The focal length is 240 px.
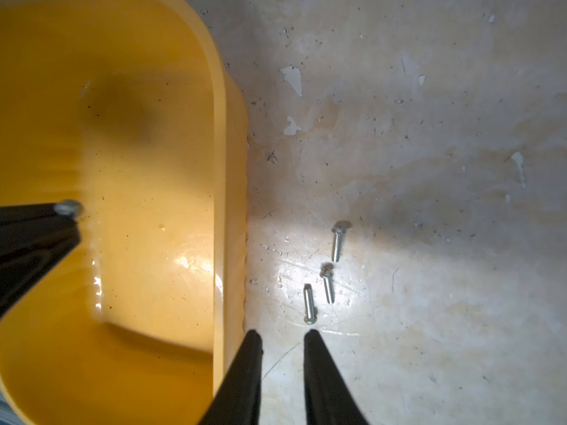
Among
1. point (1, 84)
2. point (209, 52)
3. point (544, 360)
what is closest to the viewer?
point (209, 52)

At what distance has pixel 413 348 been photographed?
17.0cm

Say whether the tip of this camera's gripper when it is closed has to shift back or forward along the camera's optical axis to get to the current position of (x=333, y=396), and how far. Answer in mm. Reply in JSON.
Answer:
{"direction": "back", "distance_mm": 32}

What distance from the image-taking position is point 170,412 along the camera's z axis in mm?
171

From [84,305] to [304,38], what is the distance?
26.2 centimetres

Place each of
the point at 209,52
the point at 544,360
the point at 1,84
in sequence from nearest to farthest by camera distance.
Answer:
the point at 209,52
the point at 1,84
the point at 544,360

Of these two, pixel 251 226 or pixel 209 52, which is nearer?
pixel 209 52

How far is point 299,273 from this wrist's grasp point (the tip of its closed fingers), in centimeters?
8.0

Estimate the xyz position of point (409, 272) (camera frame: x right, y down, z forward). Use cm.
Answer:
(8.2, 3.7, 16.3)

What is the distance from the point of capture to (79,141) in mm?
179

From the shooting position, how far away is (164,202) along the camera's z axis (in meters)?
0.180

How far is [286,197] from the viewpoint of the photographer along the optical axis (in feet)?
0.548

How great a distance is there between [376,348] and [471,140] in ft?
0.456

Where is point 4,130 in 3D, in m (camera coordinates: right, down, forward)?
(-0.176, -0.048, 0.137)

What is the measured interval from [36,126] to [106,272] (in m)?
0.115

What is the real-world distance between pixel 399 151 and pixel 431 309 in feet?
0.325

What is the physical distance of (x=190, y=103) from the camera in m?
0.166

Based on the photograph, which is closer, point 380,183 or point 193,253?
point 380,183

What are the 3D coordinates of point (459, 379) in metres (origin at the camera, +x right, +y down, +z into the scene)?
(0.117, 0.104, 0.169)

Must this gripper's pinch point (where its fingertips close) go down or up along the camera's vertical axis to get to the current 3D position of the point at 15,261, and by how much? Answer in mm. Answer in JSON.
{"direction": "up", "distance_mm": 35}

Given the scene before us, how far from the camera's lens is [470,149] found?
148 mm

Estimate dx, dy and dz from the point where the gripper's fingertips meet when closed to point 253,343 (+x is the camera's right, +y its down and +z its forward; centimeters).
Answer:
(-0.5, -0.7, -1.2)

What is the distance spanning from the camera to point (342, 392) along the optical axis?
0.214 feet

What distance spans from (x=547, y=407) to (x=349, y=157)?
19.4cm

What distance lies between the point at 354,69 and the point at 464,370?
19.6 cm

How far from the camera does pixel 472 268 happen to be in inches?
6.19

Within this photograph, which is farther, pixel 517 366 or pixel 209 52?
pixel 517 366
